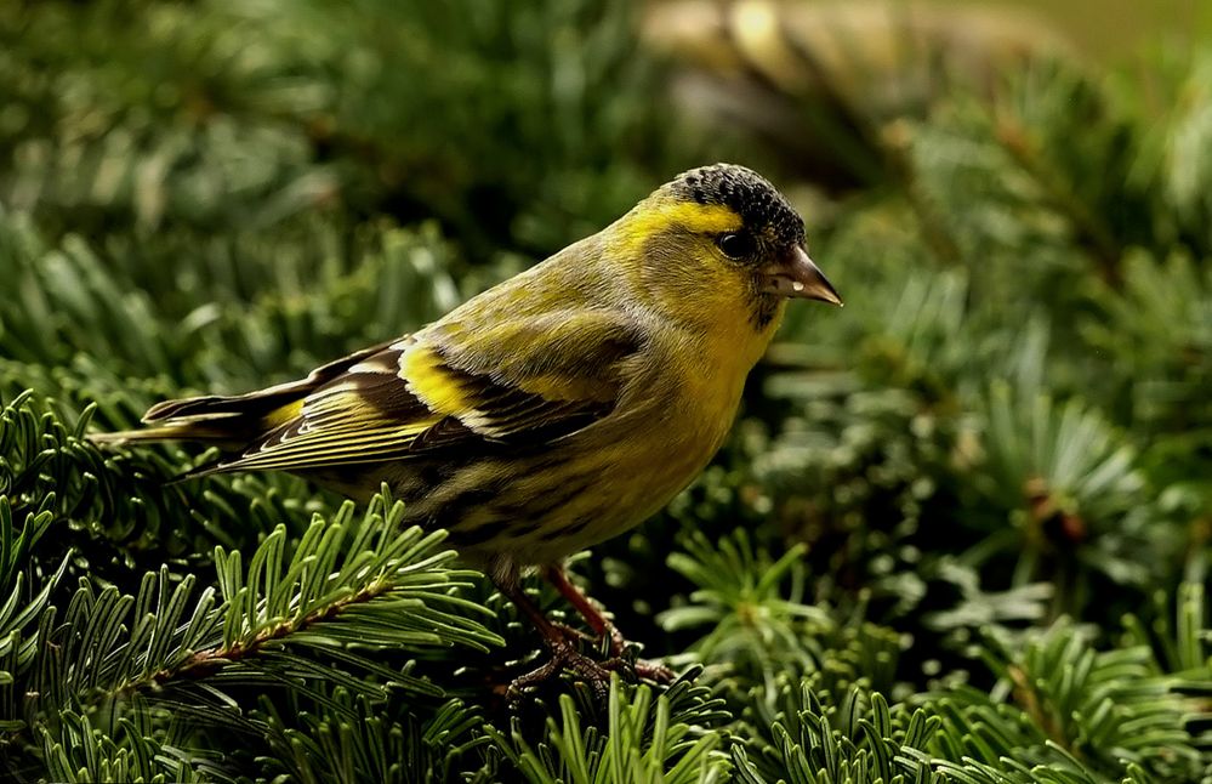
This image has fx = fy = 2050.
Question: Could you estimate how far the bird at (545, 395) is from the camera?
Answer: 30 centimetres

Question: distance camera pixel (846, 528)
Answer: 31 centimetres

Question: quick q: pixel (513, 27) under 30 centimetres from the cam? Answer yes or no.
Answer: no

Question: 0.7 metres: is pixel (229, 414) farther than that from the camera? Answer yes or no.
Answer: no

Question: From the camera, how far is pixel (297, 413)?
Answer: 29 centimetres

